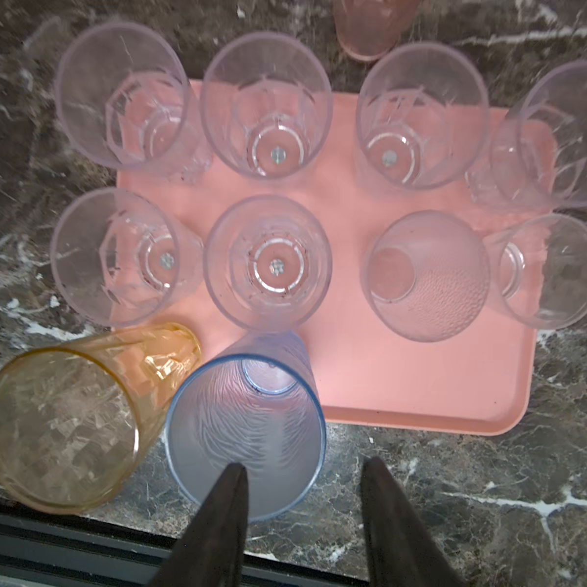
Measured left/right from the fingertips, the tray at pixel (420, 386) sits 11 cm to the right.
To be level with the tray at pixel (420, 386), the gripper must still advance 18 cm.
